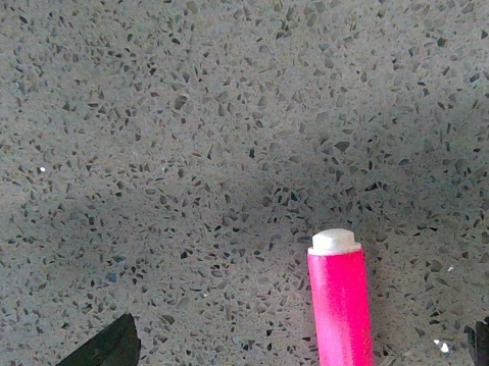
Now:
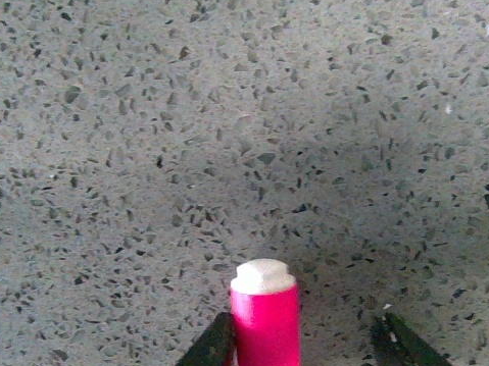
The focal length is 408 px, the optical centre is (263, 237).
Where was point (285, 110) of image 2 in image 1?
[357, 105]
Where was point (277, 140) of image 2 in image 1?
[350, 130]
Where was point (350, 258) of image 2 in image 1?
[416, 227]
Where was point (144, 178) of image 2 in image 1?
[239, 167]
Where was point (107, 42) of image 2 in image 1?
[209, 59]
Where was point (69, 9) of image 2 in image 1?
[179, 35]
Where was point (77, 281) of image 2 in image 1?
[182, 256]
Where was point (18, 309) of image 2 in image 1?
[134, 281]
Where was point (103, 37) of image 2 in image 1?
[205, 55]
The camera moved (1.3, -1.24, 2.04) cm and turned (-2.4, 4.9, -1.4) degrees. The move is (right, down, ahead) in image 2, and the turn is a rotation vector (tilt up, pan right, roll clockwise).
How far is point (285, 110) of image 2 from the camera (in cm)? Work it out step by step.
Same point in image 1: (357, 105)
Lens distortion: small
With the camera's turn undone = (357, 105) rotated by (2.4, -4.9, 1.4) degrees = (325, 90)
Parallax in x = 325 - 285 = 40 px
Pixels from centre = 325 - 263 = 62 px
Depth = (focal length · move right - pixels from centre · move ahead) / parallax = (408 · 1.3 - 62 · 2.04) / 40 = (530.4 - 126.48) / 40 = 403.92 / 40 = 10.1 cm
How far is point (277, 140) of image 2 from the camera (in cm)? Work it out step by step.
Same point in image 1: (350, 130)
Lens distortion: small
With the camera's turn undone = (350, 130) rotated by (2.4, -4.9, 1.4) degrees = (318, 115)
Parallax in x = 318 - 277 = 41 px
Pixels from centre = 318 - 263 = 55 px
Depth = (focal length · move right - pixels from centre · move ahead) / parallax = (408 · 1.3 - 55 · 2.04) / 41 = (530.4 - 112.2) / 41 = 418.2 / 41 = 10.2 cm
